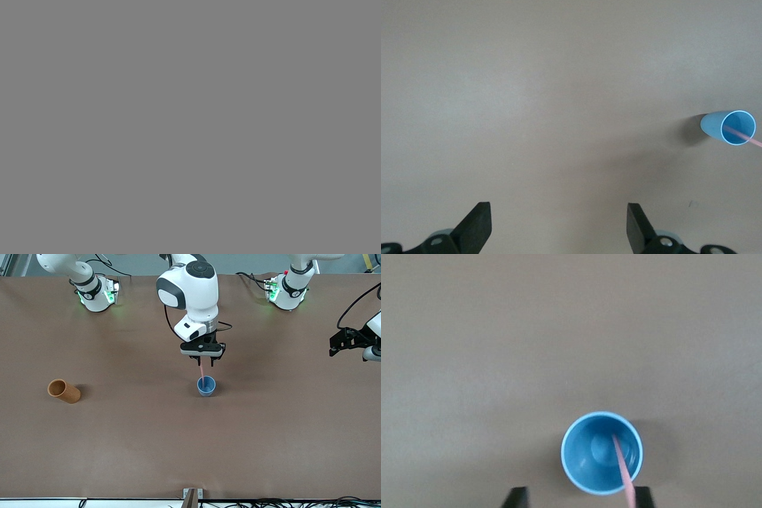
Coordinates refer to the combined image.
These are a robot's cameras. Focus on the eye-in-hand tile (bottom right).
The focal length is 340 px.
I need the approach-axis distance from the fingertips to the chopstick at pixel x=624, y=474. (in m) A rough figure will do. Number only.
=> 0.18
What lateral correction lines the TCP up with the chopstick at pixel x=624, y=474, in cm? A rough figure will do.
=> right 3
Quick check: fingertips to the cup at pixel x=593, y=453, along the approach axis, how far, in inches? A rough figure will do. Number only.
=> 10
